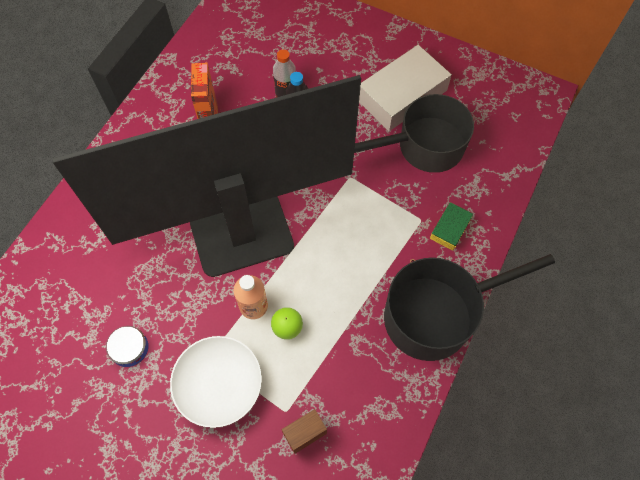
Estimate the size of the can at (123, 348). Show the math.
Actual size ~ 8.4 cm
Endpoints: (112, 360), (141, 331)
Size in the image = sqrt((141 - 112)**2 + (360 - 331)**2) = 41 px
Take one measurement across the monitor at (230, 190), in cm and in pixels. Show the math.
Actual size ~ 53.5 cm
Endpoints: (100, 226), (353, 157)
Size in the image = sqrt((353 - 100)**2 + (226 - 157)**2) = 262 px
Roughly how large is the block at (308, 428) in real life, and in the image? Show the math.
Actual size ~ 7.6 cm
Endpoints: (288, 441), (321, 421)
Size in the image = sqrt((321 - 288)**2 + (441 - 421)**2) = 39 px
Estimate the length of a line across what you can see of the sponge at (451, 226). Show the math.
Actual size ~ 6.0 cm
Endpoints: (440, 220), (463, 232)
Size in the image = sqrt((463 - 440)**2 + (232 - 220)**2) = 26 px
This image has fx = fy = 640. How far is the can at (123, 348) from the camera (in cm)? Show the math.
Depth = focal length * actual size / size in the image = 640 * 8.4 / 41 = 131.1 cm
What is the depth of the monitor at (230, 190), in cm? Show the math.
Depth = focal length * actual size / size in the image = 640 * 53.5 / 262 = 130.7 cm
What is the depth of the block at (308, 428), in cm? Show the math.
Depth = focal length * actual size / size in the image = 640 * 7.6 / 39 = 124.7 cm
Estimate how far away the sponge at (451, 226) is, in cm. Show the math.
Depth = focal length * actual size / size in the image = 640 * 6.0 / 26 = 147.7 cm
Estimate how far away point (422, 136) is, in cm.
162.6
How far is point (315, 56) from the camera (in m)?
1.74
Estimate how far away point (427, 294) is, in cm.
145.0
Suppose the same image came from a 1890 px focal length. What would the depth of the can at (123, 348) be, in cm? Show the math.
Depth = focal length * actual size / size in the image = 1890 * 8.4 / 41 = 387.2 cm
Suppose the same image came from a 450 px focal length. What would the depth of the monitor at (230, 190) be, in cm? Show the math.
Depth = focal length * actual size / size in the image = 450 * 53.5 / 262 = 91.9 cm
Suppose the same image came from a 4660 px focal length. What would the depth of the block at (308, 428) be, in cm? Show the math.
Depth = focal length * actual size / size in the image = 4660 * 7.6 / 39 = 908.1 cm
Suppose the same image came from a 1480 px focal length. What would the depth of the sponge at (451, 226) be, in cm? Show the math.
Depth = focal length * actual size / size in the image = 1480 * 6.0 / 26 = 341.5 cm
